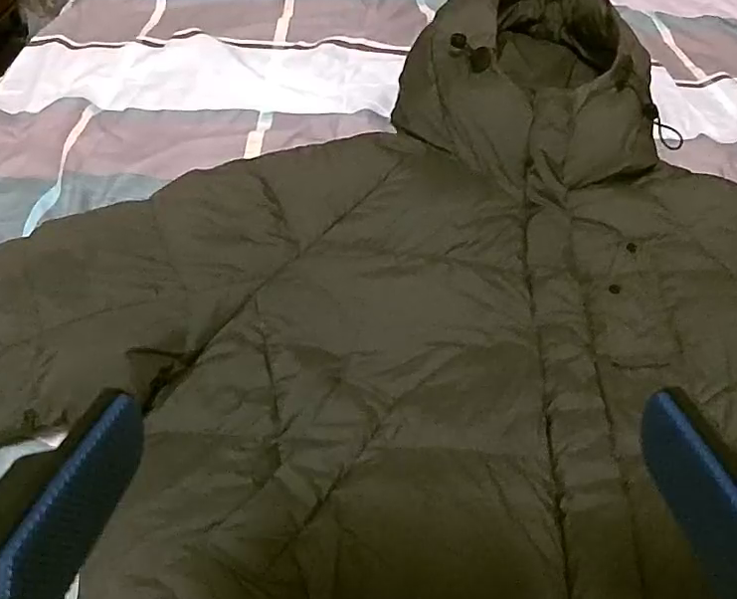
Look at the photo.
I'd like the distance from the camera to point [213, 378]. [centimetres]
39.9cm

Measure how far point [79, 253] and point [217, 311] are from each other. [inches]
4.9in

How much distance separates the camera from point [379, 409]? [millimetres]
397mm

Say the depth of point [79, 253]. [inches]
17.2in

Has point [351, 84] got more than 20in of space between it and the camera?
yes

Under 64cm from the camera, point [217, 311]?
yes

